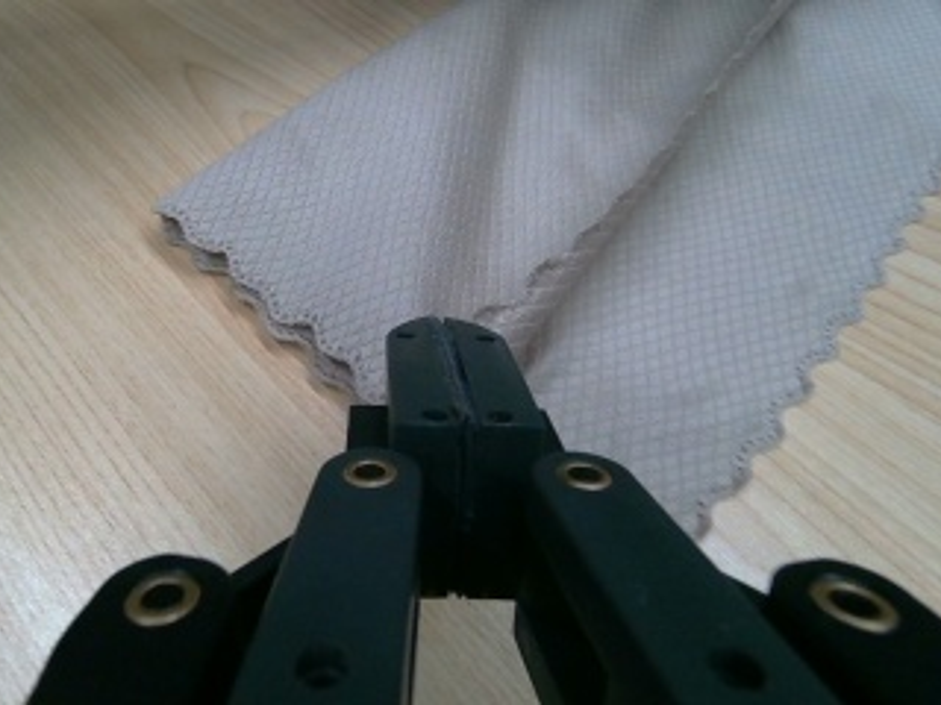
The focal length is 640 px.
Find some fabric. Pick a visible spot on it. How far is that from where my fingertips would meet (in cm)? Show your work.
Where the fingertips would meet: pixel (437, 389), depth ≈ 11.2 cm
Fabric: pixel (619, 177), depth ≈ 16.4 cm
Ahead = object depth − fingertip depth = 16.4 − 11.2 = 5.2 cm
Right of the fingertips ≈ 5.1 cm
Down from the fingertips ≈ -5.1 cm
Total distance = √(ahead² + right² + down²) = √(5.2² + 5.1² + (-5.1)²) = 8.9 cm
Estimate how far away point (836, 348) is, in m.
0.136
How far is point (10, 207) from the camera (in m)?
0.161
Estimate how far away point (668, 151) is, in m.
0.170
